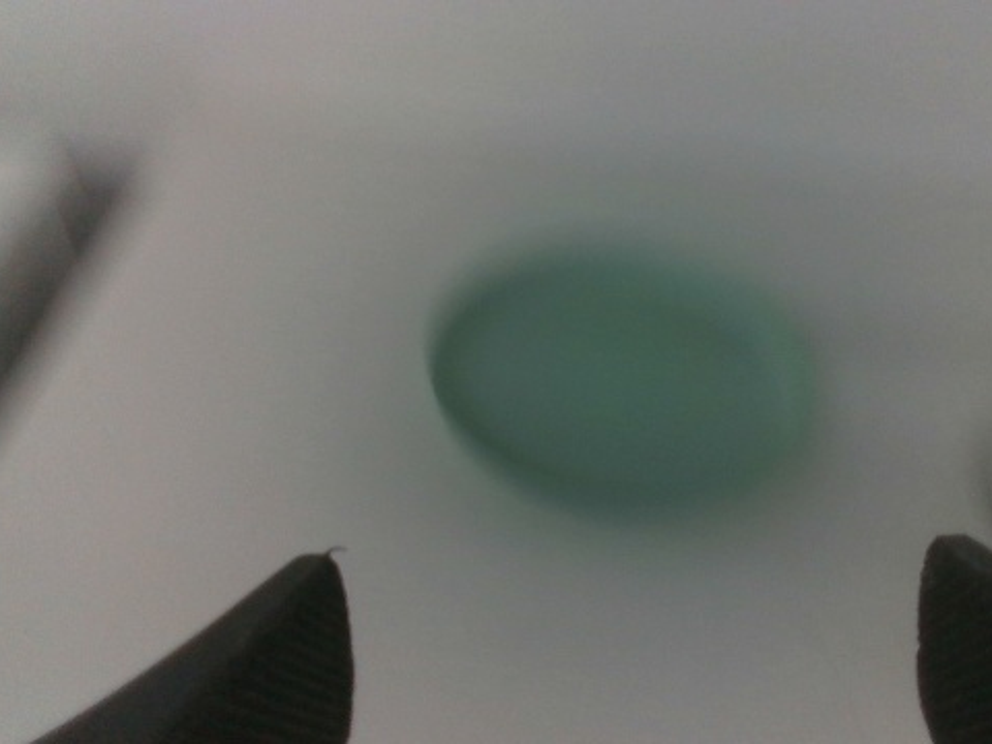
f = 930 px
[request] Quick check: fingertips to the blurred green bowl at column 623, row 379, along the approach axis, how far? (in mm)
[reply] 361
